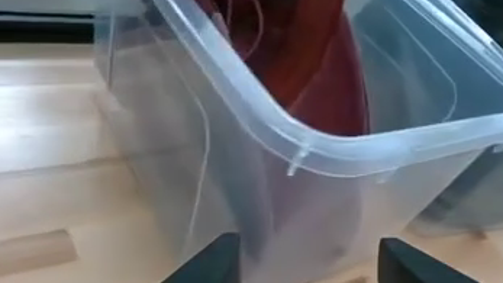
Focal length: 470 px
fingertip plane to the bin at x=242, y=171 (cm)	10.0
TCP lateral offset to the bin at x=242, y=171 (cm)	2.4 left
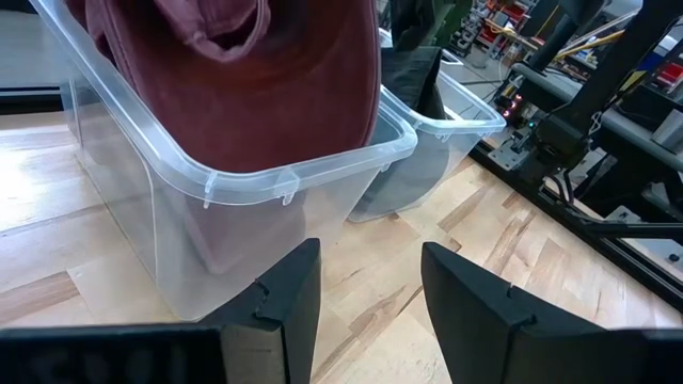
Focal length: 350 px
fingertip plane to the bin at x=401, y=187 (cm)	27.3
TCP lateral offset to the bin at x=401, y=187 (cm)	5.3 right
